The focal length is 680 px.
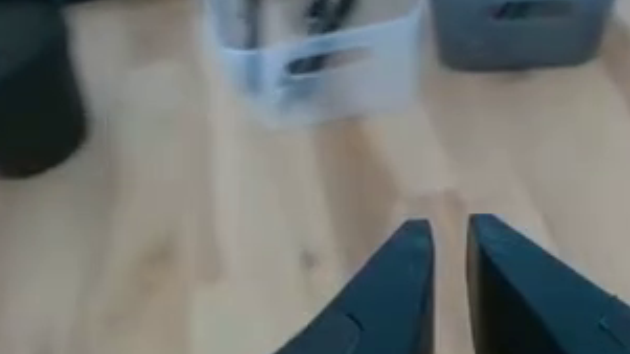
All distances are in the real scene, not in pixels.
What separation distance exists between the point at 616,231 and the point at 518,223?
0.06m

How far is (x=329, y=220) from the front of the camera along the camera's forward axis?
1.424 ft

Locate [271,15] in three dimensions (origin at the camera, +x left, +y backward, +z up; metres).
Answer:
(0.036, -0.577, 0.138)

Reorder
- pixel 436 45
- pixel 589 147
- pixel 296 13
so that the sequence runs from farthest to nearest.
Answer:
pixel 296 13, pixel 436 45, pixel 589 147

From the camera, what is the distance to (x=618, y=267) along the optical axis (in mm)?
384

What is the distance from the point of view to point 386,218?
1.407ft

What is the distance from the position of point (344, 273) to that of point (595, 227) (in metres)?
0.16

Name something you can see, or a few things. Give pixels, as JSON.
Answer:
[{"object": "clear bin", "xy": [315, 11]}]

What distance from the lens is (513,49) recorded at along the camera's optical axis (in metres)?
0.47

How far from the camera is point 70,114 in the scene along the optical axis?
0.48 m

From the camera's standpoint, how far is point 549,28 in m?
0.46

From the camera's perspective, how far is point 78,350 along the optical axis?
403 mm

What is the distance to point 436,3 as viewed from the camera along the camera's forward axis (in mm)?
454

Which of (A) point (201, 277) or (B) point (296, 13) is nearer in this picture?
(A) point (201, 277)

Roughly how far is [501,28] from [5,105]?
1.074 ft

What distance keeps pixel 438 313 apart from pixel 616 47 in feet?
0.87

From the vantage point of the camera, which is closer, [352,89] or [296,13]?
[352,89]

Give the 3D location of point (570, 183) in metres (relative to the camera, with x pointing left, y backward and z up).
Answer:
(-0.165, -0.425, -0.004)
